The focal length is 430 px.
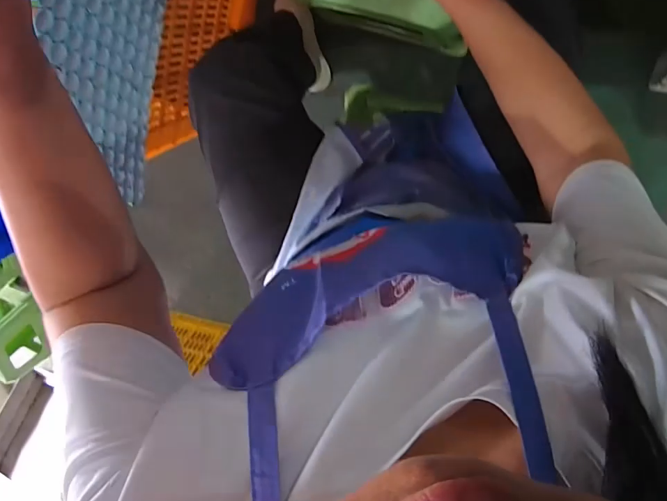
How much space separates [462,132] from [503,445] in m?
0.381

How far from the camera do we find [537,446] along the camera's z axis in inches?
6.79

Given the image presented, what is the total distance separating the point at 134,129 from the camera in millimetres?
625

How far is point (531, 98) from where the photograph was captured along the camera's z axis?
1.120 ft

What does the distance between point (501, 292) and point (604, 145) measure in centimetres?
21.5

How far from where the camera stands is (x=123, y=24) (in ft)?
1.587

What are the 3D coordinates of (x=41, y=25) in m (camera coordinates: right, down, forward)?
(-0.339, -0.253, 0.360)

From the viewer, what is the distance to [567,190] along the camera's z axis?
0.322 metres

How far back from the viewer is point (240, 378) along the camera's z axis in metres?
0.244

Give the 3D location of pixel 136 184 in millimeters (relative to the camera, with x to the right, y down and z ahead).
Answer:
(-346, -110, 693)

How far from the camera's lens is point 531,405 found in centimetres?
18.9

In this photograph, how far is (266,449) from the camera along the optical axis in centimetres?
20.5

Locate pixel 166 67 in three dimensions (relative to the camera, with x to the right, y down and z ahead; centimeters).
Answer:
(-32.5, -35.0, 73.1)

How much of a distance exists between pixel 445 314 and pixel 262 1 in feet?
3.152

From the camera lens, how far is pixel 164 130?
2.702 ft

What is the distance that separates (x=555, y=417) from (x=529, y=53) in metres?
0.304
